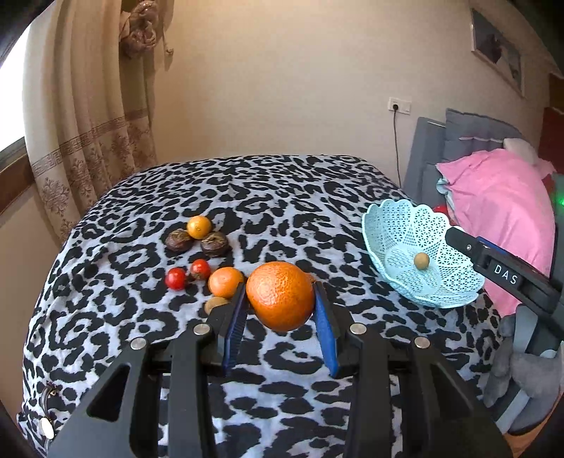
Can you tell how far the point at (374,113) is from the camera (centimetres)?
110 cm.

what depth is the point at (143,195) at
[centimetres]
43 cm.

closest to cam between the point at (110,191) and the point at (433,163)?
The point at (110,191).

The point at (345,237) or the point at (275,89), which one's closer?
The point at (345,237).

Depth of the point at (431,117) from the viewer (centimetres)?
107 cm.

